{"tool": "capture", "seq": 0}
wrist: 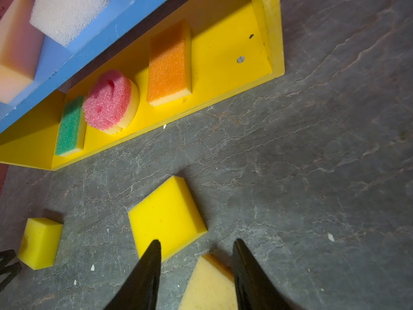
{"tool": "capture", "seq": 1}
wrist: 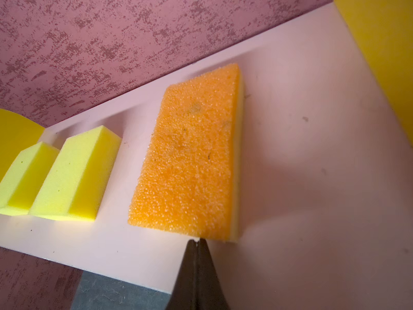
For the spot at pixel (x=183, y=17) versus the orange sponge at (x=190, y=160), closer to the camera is the orange sponge at (x=190, y=160).
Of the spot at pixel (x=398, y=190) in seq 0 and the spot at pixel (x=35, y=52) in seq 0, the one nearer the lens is the spot at pixel (x=398, y=190) in seq 0.
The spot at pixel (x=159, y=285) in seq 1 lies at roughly 0.105 m from the camera.
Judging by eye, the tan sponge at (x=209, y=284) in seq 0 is 0.172 m from the camera.
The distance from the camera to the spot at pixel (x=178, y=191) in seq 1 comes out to 0.104 m.
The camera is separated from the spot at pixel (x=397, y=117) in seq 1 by 0.093 m.
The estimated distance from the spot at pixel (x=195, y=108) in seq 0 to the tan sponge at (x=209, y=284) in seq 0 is 0.193 m.
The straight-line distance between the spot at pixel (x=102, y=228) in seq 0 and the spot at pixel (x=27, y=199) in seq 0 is 0.326 m.
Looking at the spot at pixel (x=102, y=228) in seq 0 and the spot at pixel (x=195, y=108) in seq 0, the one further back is the spot at pixel (x=102, y=228) in seq 0.
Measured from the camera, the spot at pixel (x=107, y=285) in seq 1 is 0.591 m away.
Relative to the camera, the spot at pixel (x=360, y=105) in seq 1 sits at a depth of 0.103 m.
